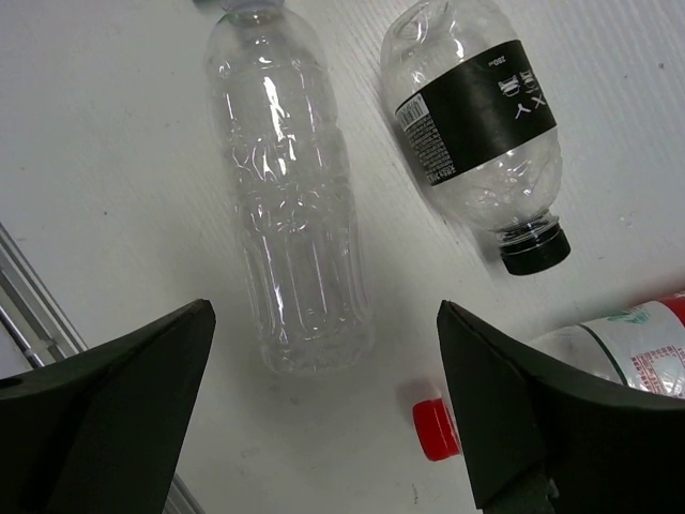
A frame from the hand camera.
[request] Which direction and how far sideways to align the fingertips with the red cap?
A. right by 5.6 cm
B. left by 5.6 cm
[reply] A.
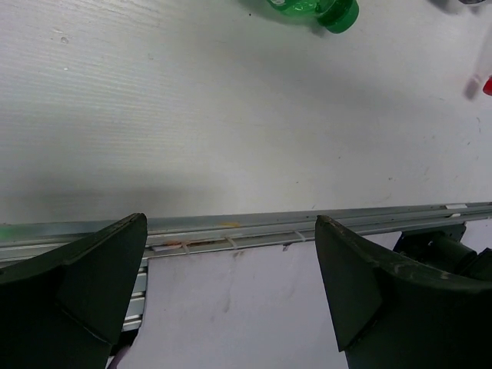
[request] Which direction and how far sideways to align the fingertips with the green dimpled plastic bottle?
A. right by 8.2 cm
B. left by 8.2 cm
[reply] A.
